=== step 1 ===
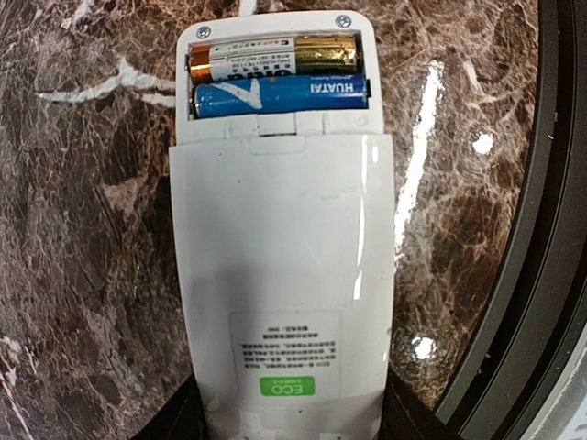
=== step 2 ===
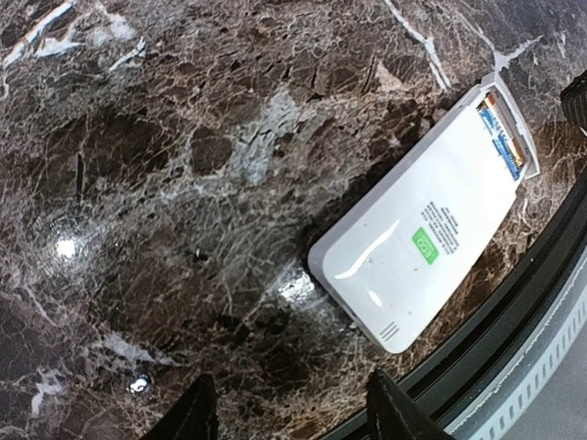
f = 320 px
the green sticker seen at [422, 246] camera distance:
11 cm
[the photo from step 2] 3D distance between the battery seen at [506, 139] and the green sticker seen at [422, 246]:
8 cm
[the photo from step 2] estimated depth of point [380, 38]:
13 cm
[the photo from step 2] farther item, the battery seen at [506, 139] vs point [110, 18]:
The battery seen at [506, 139]
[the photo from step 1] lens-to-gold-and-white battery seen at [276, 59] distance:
7 cm
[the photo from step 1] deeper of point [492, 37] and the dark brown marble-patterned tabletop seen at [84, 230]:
The dark brown marble-patterned tabletop seen at [84, 230]
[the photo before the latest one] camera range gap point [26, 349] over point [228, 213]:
4 cm
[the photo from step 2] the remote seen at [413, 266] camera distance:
11 cm
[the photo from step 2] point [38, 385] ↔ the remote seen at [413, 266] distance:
16 cm
